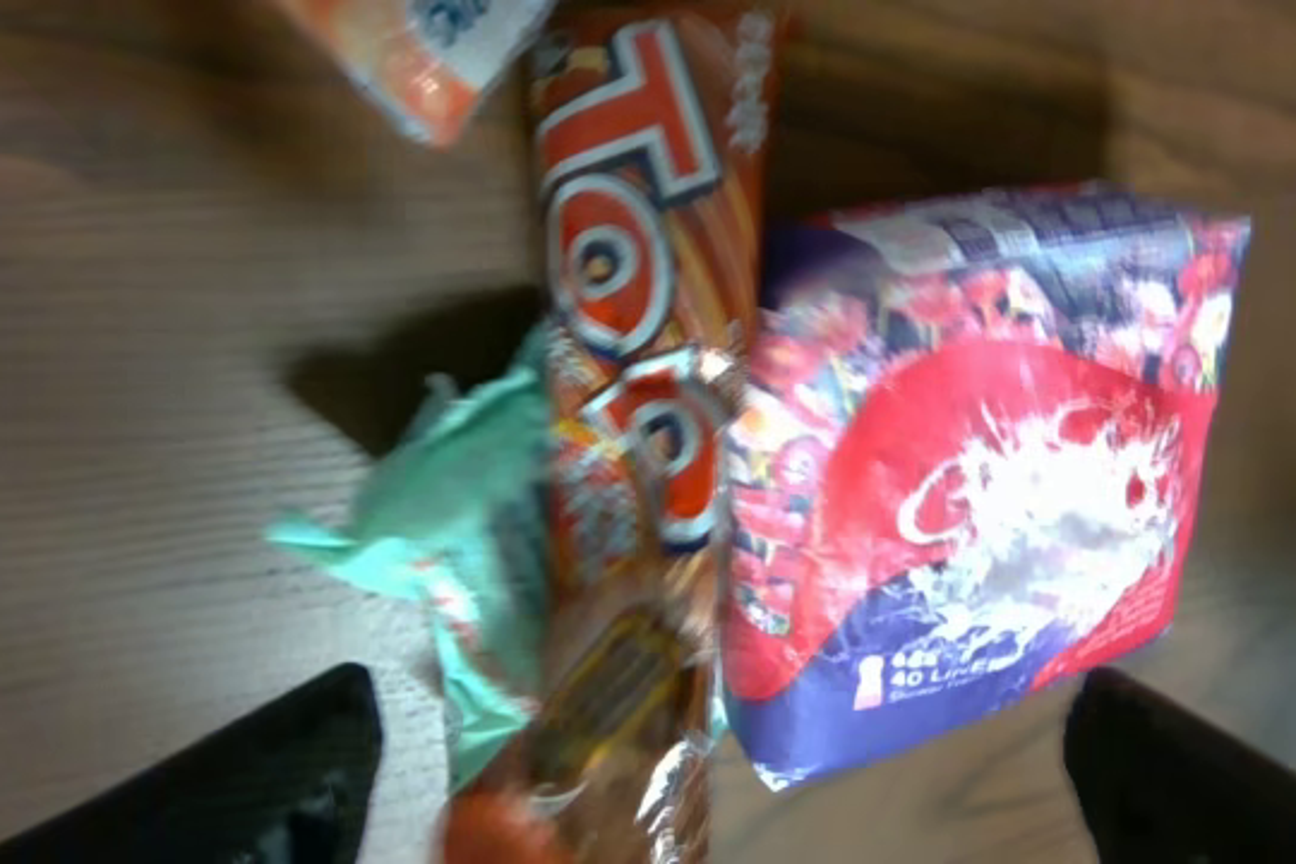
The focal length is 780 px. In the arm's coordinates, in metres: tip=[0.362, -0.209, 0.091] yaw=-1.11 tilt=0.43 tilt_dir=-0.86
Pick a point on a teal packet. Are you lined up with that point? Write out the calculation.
Teal packet: pixel (438, 541)
Going straight down, the gripper lands at: (608, 550)
Offset right in the picture ~ -0.025 m
Offset up in the picture ~ -0.002 m
Picture right, in the arm's axes = (cos(yaw), sin(yaw)) = (cos(-1.11), sin(-1.11)) = (0.445, -0.896)
Picture up, in the arm's axes = (-sin(yaw), cos(yaw)) = (0.896, 0.445)
Move = offset right * picture right + offset up * picture up = -0.025 * (0.445, -0.896) + (-0.002) * (0.896, 0.445) = (-0.013, 0.022) m
New position = tip + move = (0.362, -0.209) + (-0.013, 0.022) = (0.349, -0.187) m
Length of the move = sqrt((-0.013)**2 + 0.022**2) = 0.026 m
Lined up (within 0.02 m)? 0.026 >= 0.02, so no
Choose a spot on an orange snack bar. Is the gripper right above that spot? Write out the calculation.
Orange snack bar: pixel (646, 361)
Going straight down, the gripper lands at: (608, 550)
Offset right in the picture ~ 0.009 m
Offset up in the picture ~ 0.031 m
Picture right, in the arm's axes = (cos(yaw), sin(yaw)) = (cos(-1.11), sin(-1.11)) = (0.445, -0.896)
Picture up, in the arm's axes = (-sin(yaw), cos(yaw)) = (0.896, 0.445)
Move = offset right * picture right + offset up * picture up = 0.009 * (0.445, -0.896) + 0.031 * (0.896, 0.445) = (0.032, 0.006) m
New position = tip + move = (0.362, -0.209) + (0.032, 0.006) = (0.394, -0.203) m
Length of the move = sqrt(0.032**2 + 0.006**2) = 0.033 m
Lined up (within 0.02 m)? 0.033 >= 0.02, so no
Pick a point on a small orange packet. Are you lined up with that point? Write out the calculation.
Small orange packet: pixel (414, 51)
Going straight down, the gripper lands at: (608, 550)
Offset right in the picture ~ -0.020 m
Offset up in the picture ~ 0.078 m
Picture right, in the arm's axes = (cos(yaw), sin(yaw)) = (cos(-1.11), sin(-1.11)) = (0.445, -0.896)
Picture up, in the arm's axes = (-sin(yaw), cos(yaw)) = (0.896, 0.445)
Move = offset right * picture right + offset up * picture up = -0.020 * (0.445, -0.896) + 0.078 * (0.896, 0.445) = (0.061, 0.053) m
New position = tip + move = (0.362, -0.209) + (0.061, 0.053) = (0.423, -0.156) m
Length of the move = sqrt(0.061**2 + 0.053**2) = 0.081 m
Lined up (within 0.02 m)? 0.081 >= 0.02, so no
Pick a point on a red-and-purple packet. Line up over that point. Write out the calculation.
Red-and-purple packet: pixel (990, 469)
Going straight down, the gripper lands at: (608, 550)
Offset right in the picture ~ 0.078 m
Offset up in the picture ~ 0.004 m
Picture right, in the arm's axes = (cos(yaw), sin(yaw)) = (cos(-1.11), sin(-1.11)) = (0.445, -0.896)
Picture up, in the arm's axes = (-sin(yaw), cos(yaw)) = (0.896, 0.445)
Move = offset right * picture right + offset up * picture up = 0.078 * (0.445, -0.896) + 0.004 * (0.896, 0.445) = (0.038, -0.068) m
New position = tip + move = (0.362, -0.209) + (0.038, -0.068) = (0.400, -0.277) m
Length of the move = sqrt(0.038**2 + (-0.068)**2) = 0.078 m
Lined up before the move (within 0.02 m)? 0.078 >= 0.02, so no
